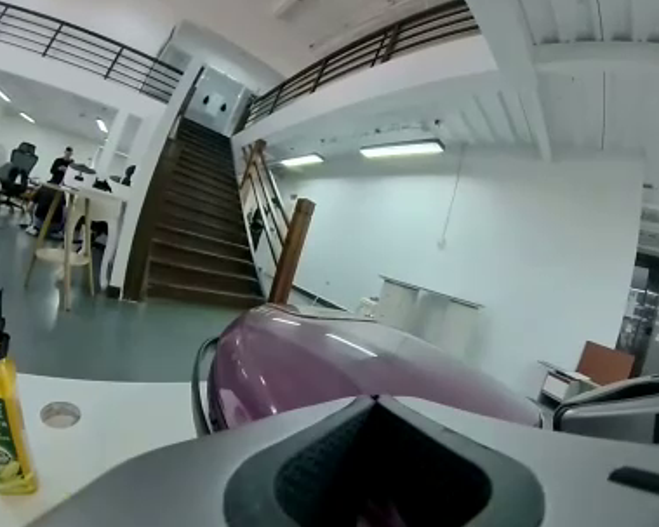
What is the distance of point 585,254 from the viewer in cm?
172.1

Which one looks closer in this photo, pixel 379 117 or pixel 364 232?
pixel 379 117

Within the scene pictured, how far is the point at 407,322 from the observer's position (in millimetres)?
2654

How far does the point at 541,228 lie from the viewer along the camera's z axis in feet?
6.751

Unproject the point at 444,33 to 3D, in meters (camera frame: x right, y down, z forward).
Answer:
(1.024, -2.240, 1.905)

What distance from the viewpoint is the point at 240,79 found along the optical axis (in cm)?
661.1

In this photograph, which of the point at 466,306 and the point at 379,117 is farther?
the point at 379,117

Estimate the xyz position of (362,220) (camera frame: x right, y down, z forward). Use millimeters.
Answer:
(486, -655, 3888)

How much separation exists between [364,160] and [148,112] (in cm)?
455.2

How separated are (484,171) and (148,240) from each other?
133.45 inches

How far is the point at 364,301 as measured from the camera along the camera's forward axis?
304.9 cm

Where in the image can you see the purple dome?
[320,350]

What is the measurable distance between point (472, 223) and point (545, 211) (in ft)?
2.586

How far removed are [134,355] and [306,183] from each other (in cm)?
451.6

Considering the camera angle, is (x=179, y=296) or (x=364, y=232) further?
(x=364, y=232)

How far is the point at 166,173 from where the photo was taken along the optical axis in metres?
1.925

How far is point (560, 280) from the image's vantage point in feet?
6.095

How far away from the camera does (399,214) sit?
11.167 feet
